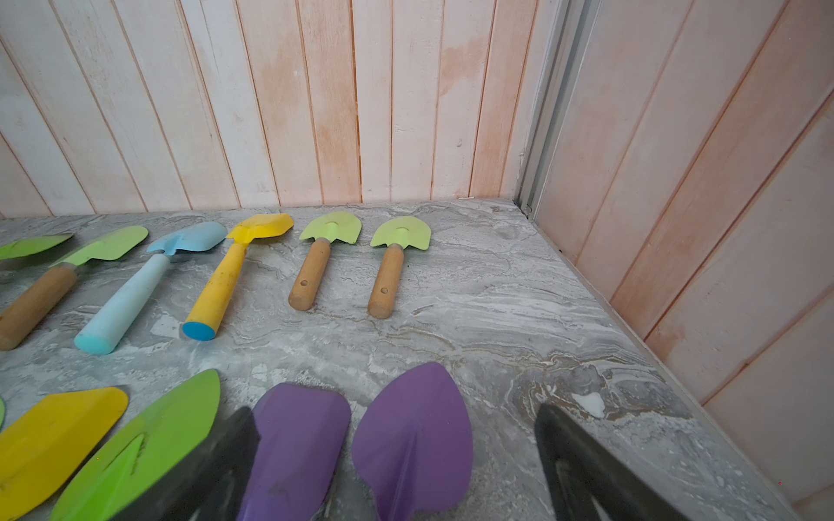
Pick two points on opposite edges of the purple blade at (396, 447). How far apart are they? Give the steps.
Actual size ≈ 7.5 cm
Edges: (353, 460), (470, 426)
Apparent size = √((470 − 353)² + (460 − 426)²) = 122 px
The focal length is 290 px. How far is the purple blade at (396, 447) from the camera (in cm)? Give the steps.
Depth = focal length × actual size ÷ apparent size = 290 × 7.5 ÷ 122 = 17.8 cm
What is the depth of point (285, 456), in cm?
17.1
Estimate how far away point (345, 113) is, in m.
0.42
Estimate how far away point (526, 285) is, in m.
0.32
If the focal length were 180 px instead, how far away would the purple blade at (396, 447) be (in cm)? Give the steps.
Depth = focal length × actual size ÷ apparent size = 180 × 7.5 ÷ 122 = 11.1 cm
